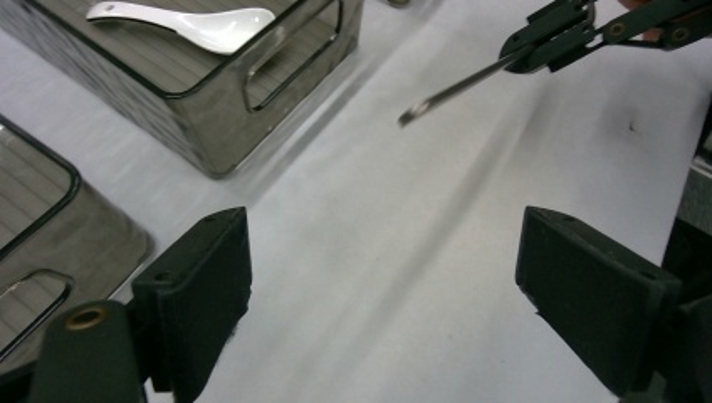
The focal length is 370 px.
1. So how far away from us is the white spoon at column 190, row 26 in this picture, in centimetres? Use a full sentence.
The range from the camera to the white spoon at column 190, row 26 is 24.2 cm.
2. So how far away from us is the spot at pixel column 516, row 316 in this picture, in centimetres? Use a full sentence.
The range from the camera to the spot at pixel column 516, row 316 is 20.1 cm.
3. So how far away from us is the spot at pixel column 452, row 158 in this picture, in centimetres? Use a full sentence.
The range from the camera to the spot at pixel column 452, row 158 is 23.9 cm.
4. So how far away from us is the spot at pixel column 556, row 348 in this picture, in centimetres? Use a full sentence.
The range from the camera to the spot at pixel column 556, row 348 is 19.6 cm.
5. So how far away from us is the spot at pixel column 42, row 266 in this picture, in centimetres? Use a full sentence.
The range from the camera to the spot at pixel column 42, row 266 is 13.4 cm.
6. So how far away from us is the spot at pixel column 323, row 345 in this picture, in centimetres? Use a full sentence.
The range from the camera to the spot at pixel column 323, row 345 is 18.6 cm.
